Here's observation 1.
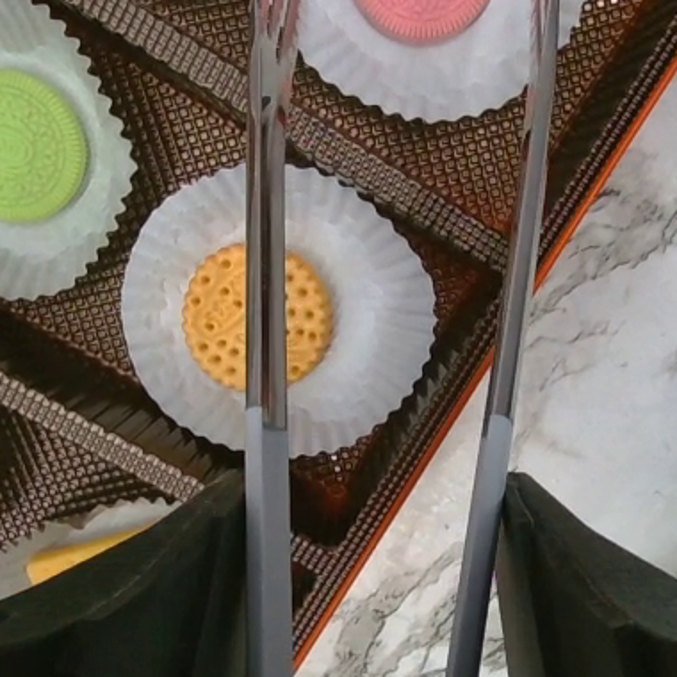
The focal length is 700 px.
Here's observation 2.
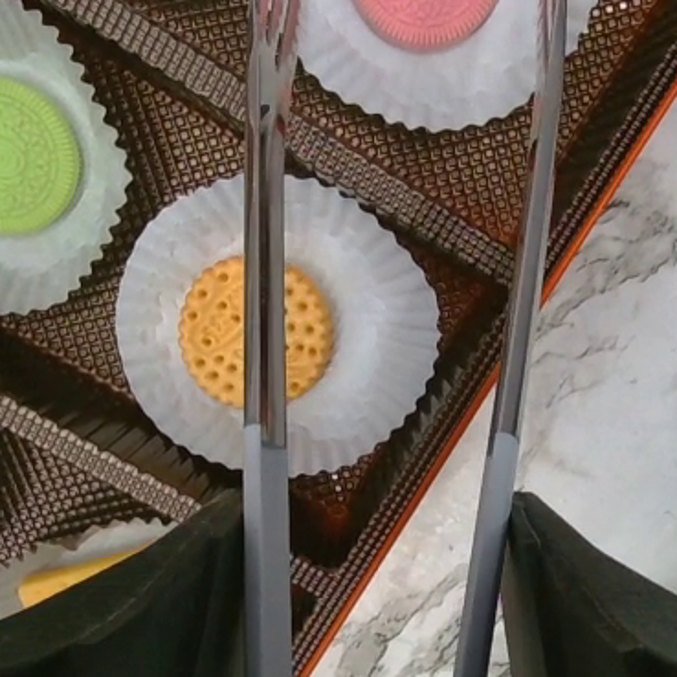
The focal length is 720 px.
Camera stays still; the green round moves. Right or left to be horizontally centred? right
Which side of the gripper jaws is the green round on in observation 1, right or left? left
